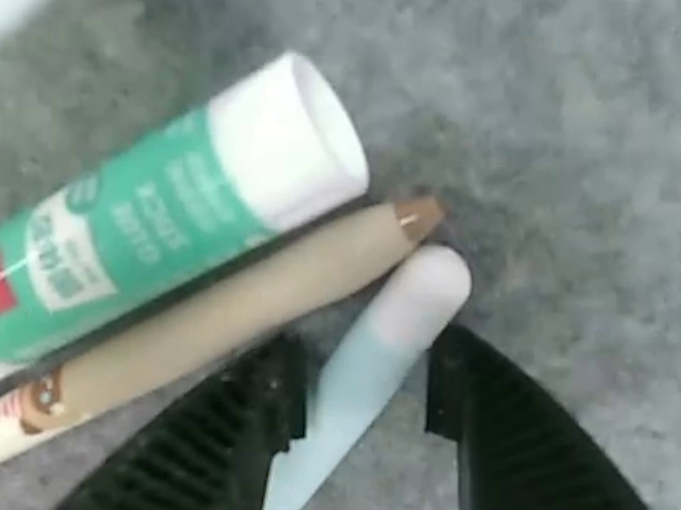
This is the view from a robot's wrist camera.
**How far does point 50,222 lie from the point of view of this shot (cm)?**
Close to 9.7cm.

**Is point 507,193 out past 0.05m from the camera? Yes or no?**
yes

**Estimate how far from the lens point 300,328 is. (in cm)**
12.2cm from the camera.

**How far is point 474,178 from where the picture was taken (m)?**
Looks like 0.105m.

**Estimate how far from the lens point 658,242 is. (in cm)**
About 10.8cm from the camera.

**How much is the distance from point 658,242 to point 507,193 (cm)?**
2.4cm or so.

